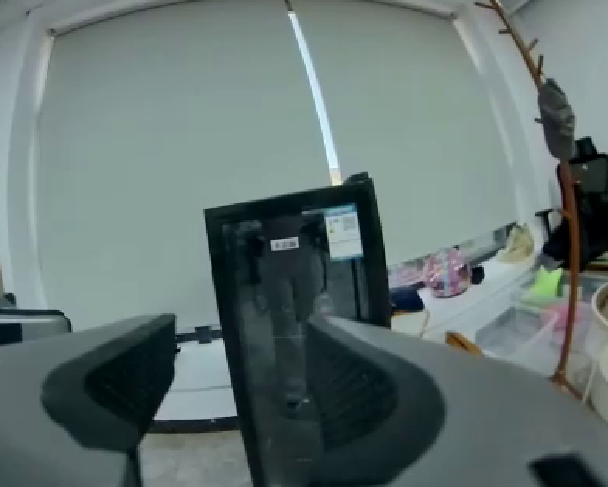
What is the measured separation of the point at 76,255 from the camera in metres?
0.880

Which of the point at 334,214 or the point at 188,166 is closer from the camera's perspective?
the point at 334,214

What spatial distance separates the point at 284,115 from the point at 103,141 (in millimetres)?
1026

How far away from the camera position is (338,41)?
4.014 feet

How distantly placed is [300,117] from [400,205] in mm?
789

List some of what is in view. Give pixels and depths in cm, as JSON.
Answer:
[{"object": "fridge", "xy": [292, 328], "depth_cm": 53.0}]

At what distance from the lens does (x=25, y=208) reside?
0.691m

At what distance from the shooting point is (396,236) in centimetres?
142.3

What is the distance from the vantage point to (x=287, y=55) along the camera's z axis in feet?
3.712

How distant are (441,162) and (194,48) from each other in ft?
5.714

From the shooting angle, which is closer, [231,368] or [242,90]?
[231,368]

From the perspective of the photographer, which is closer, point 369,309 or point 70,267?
point 369,309

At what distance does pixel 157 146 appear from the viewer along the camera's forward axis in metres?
0.964

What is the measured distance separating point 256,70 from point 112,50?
3.071 ft

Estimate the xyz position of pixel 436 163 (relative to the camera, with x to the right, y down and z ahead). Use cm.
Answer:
(91.2, -49.3, 149.4)

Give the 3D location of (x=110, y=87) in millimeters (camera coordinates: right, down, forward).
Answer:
(-1049, -859, 827)

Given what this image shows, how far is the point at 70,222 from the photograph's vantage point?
0.850 meters

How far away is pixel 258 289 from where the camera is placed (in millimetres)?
523
